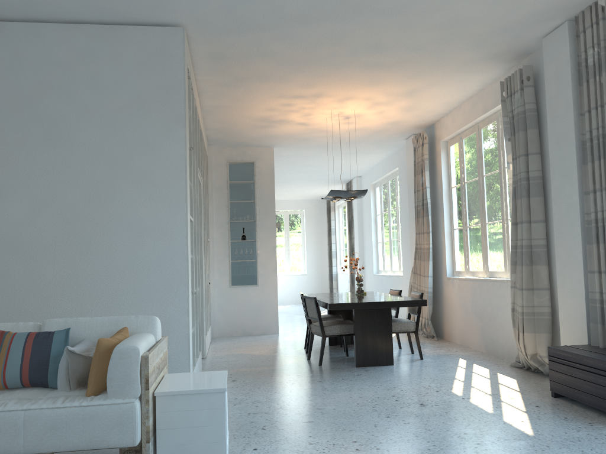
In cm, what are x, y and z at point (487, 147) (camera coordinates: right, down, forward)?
(230, -107, 652)

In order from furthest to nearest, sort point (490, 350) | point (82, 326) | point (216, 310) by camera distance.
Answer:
point (216, 310), point (490, 350), point (82, 326)

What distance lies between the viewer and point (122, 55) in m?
4.39

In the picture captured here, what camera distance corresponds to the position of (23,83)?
4268mm

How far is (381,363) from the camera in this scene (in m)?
5.85

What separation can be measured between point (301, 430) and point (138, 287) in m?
1.75

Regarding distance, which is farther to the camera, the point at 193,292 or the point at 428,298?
the point at 428,298

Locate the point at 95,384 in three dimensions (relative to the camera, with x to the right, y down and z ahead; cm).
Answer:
(-110, 80, 278)

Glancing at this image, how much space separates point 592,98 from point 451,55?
151 cm

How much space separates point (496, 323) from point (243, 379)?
9.97 feet

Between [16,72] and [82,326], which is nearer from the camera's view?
[82,326]

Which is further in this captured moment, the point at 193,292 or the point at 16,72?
the point at 193,292

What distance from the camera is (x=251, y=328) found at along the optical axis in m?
8.90

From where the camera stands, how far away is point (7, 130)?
423 centimetres

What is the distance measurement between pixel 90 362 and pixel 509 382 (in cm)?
374

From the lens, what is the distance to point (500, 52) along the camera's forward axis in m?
5.29

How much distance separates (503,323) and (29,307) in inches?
192

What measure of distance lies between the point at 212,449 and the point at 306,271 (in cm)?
1362

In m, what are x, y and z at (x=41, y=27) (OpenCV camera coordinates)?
(-2.16, -1.70, 4.32)

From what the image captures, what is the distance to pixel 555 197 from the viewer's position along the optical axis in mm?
4824

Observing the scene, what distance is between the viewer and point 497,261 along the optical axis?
635 centimetres

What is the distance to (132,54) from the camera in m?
4.40

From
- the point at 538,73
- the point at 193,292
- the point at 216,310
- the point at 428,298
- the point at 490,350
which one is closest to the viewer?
the point at 193,292
